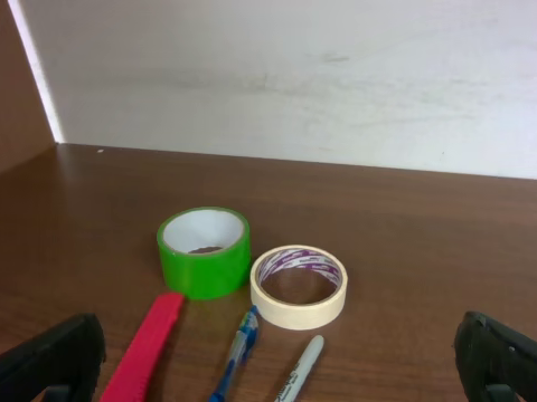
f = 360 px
Question: To shift a zoomed-in viewing window from the white tape roll at pixel <289, 316> over to the green tape roll at pixel <205, 230>, would the window move left or right? Format: JSON
Answer: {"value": "left"}

Question: Which side of the white tape roll at pixel <289, 316>, right or left in the camera view, faces away from the green tape roll at pixel <205, 230>? Format: JSON
Answer: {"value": "right"}

